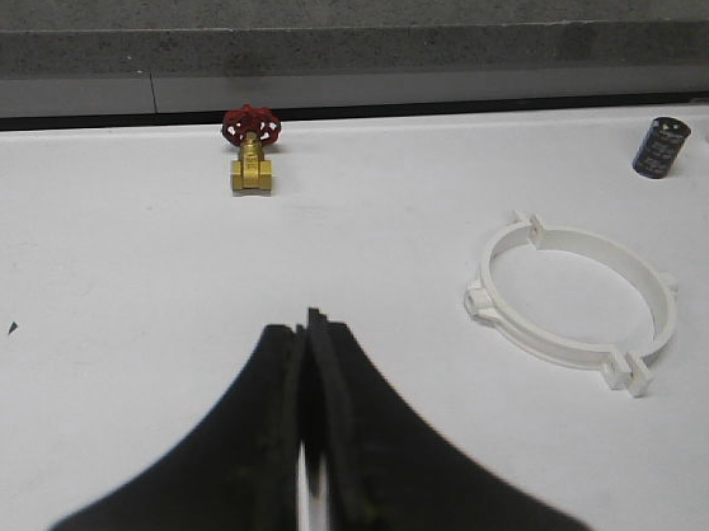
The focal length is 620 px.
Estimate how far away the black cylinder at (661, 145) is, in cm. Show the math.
Real size ≈ 5.0 cm
Edges: (647, 175), (675, 120)
Size in pixels = sqrt((675 - 647)^2 + (175 - 120)^2) = 62 px
Depth = focal length * real size / size in pixels = 620 * 5.0 / 62 = 50.0 cm
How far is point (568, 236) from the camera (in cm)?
48.5
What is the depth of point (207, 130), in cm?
58.8
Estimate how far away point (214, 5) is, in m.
0.561
